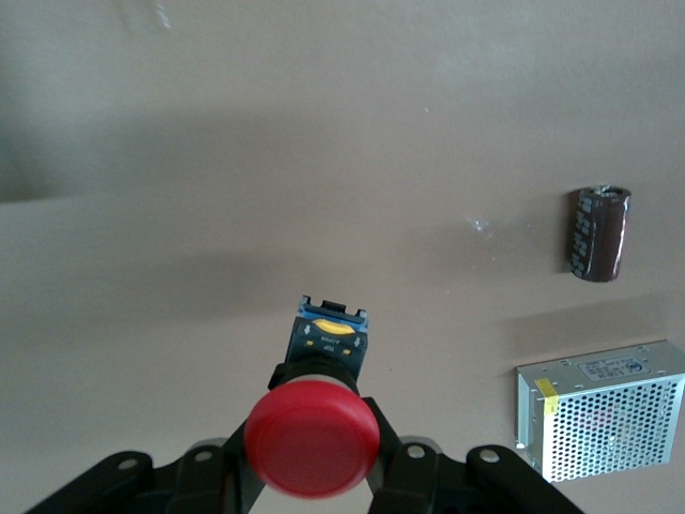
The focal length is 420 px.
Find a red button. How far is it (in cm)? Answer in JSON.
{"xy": [313, 436], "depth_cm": 11.8}
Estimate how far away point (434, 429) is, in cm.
36.8
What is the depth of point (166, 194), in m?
0.270
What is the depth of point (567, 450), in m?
0.334
